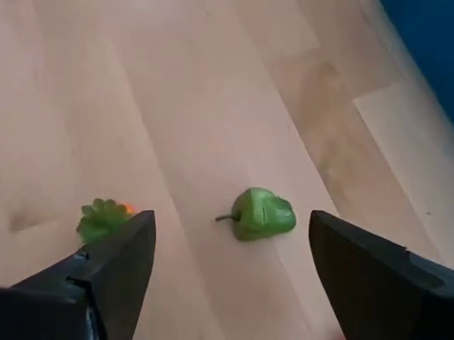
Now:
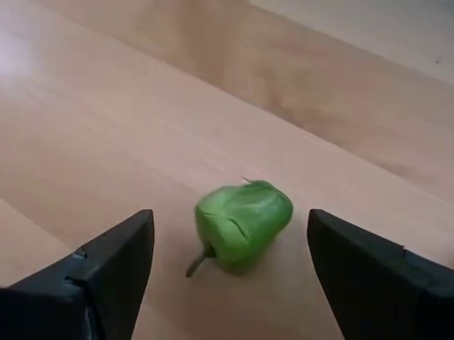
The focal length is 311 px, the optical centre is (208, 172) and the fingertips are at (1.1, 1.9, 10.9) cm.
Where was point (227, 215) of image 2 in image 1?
[262, 204]
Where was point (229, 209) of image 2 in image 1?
[265, 202]
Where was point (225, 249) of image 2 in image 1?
[250, 219]
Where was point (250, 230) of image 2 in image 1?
[268, 220]
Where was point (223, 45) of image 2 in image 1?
[320, 112]
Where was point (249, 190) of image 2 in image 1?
[280, 202]
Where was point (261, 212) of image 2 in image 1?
[279, 215]
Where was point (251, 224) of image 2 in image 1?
[270, 218]
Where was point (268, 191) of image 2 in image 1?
[288, 209]
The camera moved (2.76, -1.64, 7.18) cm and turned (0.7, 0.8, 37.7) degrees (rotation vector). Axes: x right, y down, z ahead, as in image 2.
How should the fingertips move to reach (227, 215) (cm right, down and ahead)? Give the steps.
Match in image 1: (262, 204)
Lens distortion: small
Corrected for the turn = (262, 204) rotated by (-0.7, -0.8, -37.7) degrees = (267, 169)
Shift in y = 169 - 215 = -46 px
Pixels from centre = 169 - 172 = -3 px
Depth = (focal length * move down - pixels from centre * move ahead) / shift = (311 * (-1.64) - (-3) * 7.18) / (-46) = (-510.04 - (-21.54)) / (-46) = -488.5 / (-46) = 10.6 cm
Right of the camera = (x - centre x) * depth / focal length = (227 - 208) * 10.6 / 311 = 0.6 cm
Down from the camera = (y - centre y) * depth / focal length = (215 - 172) * 10.6 / 311 = 1.5 cm
Offset = (right, down, depth) - fingertips = (0.6, 1.5, 10.6) - (1.1, 1.9, 10.9) = (-0.5, -0.4, -0.3) cm
Between the fingers? yes
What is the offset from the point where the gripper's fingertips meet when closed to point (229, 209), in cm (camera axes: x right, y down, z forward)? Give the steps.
Match in image 1: (265, 202)
Lens distortion: small
Corrected for the turn = (265, 202) rotated by (-0.7, -0.8, -37.7) degrees = (268, 166)
Shift in y = 166 - 209 = -43 px
Pixels from centre = 166 - 172 = -6 px
Depth = (focal length * move down - pixels from centre * move ahead) / shift = (311 * (-1.64) - (-6) * 7.18) / (-43) = (-510.04 - (-43.08)) / (-43) = -466.96 / (-43) = 10.9 cm
Right of the camera = (x - centre x) * depth / focal length = (229 - 208) * 10.9 / 311 = 0.7 cm
Down from the camera = (y - centre y) * depth / focal length = (209 - 172) * 10.9 / 311 = 1.3 cm
Offset = (right, down, depth) - fingertips = (0.7, 1.3, 10.9) - (1.1, 1.9, 10.9) = (-0.4, -0.6, 0.0) cm
Between the fingers? yes
